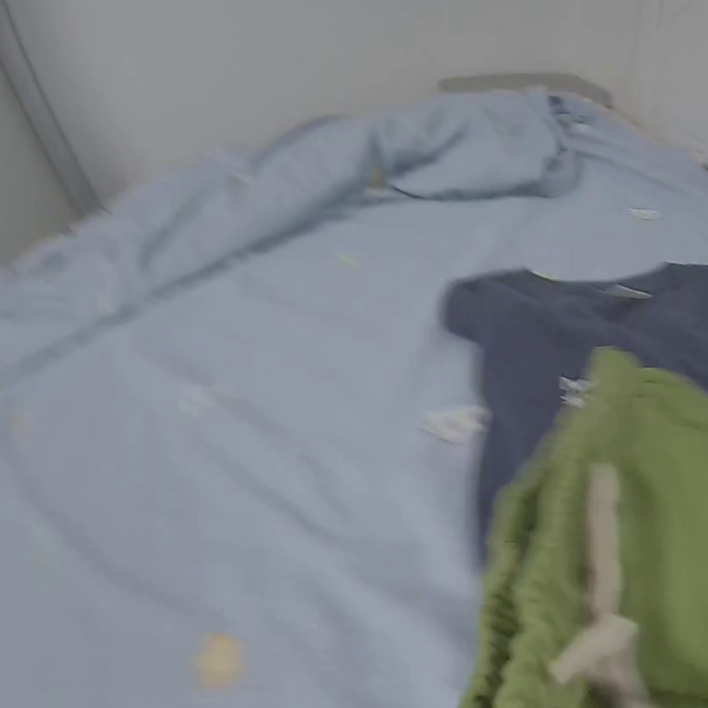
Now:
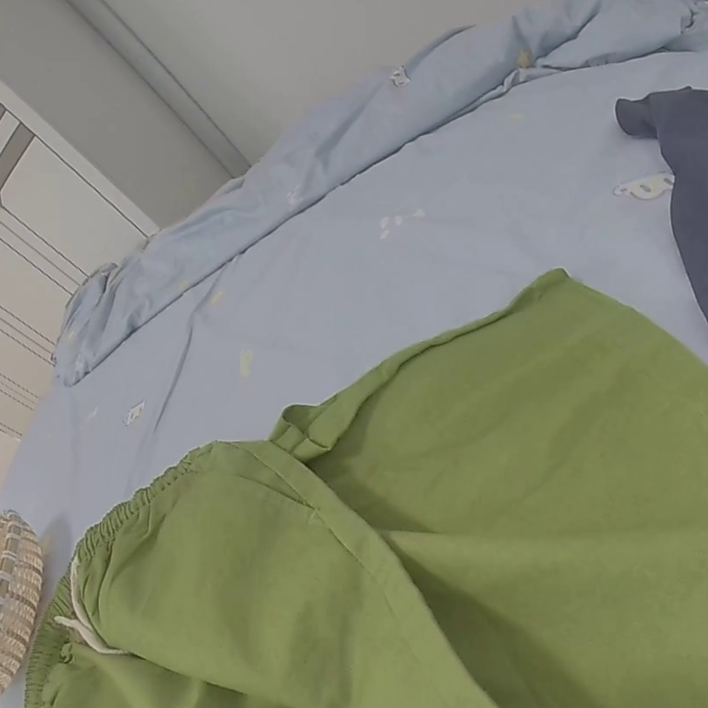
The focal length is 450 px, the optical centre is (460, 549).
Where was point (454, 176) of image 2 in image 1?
[270, 339]
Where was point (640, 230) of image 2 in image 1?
[437, 491]
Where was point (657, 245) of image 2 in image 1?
[449, 518]
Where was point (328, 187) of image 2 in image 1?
[147, 299]
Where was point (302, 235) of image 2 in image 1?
[110, 363]
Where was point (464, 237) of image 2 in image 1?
[264, 448]
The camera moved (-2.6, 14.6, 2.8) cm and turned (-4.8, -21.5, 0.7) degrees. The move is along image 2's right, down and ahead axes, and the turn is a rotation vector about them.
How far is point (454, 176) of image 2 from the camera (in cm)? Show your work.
Same point in image 1: (270, 339)
Lens distortion: too large to triangulate
Depth ≈ 37.4 cm
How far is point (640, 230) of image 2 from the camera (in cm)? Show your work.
Same point in image 1: (437, 491)
Lens distortion: too large to triangulate
Depth ≈ 24.6 cm
